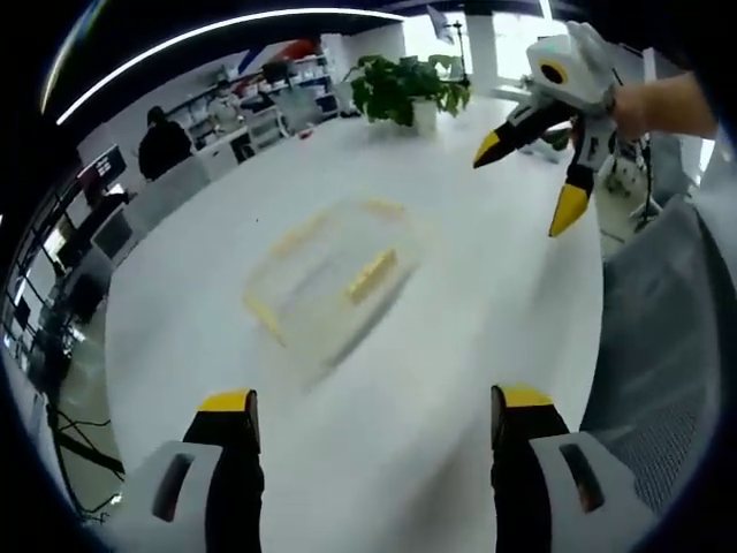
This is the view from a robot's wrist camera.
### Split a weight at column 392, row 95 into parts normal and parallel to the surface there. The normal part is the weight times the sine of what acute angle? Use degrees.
19

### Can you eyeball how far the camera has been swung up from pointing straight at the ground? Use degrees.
43

